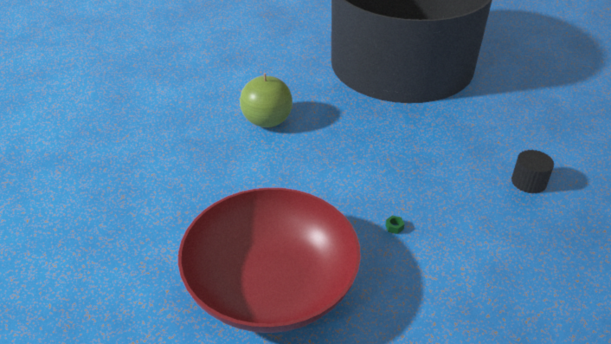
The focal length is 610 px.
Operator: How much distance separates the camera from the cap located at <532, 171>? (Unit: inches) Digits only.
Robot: 24.8
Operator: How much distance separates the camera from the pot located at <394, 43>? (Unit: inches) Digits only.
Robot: 28.2
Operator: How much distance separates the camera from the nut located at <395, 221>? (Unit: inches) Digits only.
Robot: 24.0
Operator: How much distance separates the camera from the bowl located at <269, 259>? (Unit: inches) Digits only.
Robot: 22.5
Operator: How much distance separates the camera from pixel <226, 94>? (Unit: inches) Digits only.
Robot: 30.9
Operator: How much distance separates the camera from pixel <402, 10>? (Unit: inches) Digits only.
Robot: 35.1
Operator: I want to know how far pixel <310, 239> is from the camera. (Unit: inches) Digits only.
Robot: 22.9
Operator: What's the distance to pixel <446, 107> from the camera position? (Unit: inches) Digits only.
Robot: 30.1
